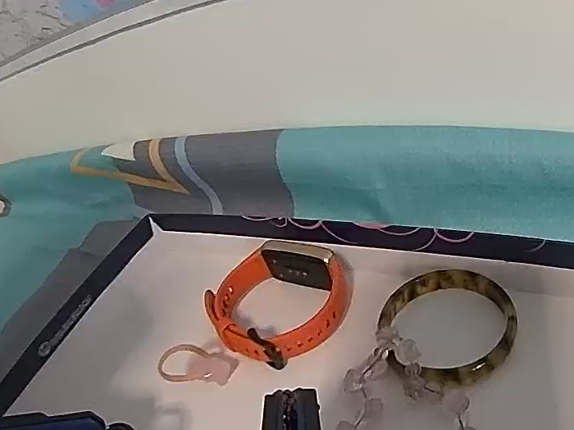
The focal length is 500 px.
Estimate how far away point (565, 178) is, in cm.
22.6
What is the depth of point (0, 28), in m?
0.388
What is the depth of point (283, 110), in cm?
31.6
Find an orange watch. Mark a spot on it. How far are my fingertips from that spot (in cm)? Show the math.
Where the fingertips would meet: pixel (288, 423), depth ≈ 12.9 cm
Orange watch: pixel (301, 264), depth ≈ 25.0 cm
Ahead = object depth - fingertip depth = 25.0 - 12.9 = 12.1 cm
Right of the fingertips ≈ 0.7 cm
Down from the fingertips ≈ -4.6 cm
Straight-line distance = √(ahead² + right² + down²) = √(12.1² + 0.7² + (-4.6)²) = 13.0 cm
